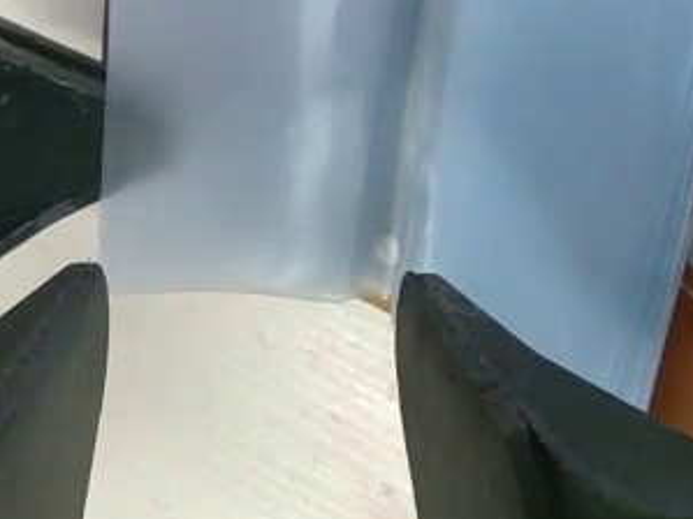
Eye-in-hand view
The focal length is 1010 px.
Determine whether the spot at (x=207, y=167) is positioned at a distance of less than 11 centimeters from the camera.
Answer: nope
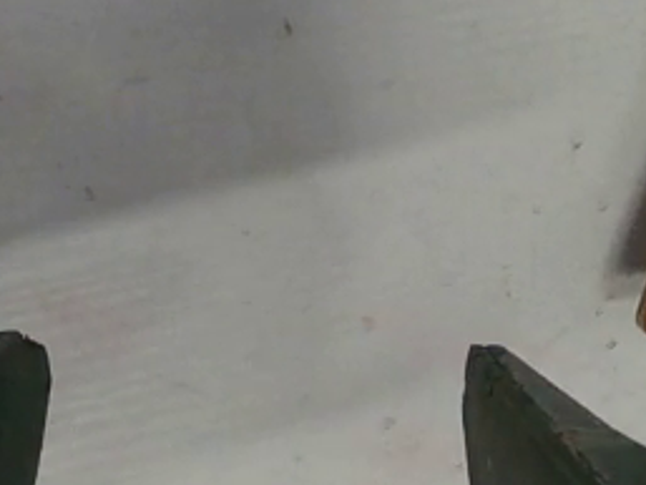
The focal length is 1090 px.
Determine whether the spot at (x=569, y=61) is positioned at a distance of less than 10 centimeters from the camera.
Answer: nope
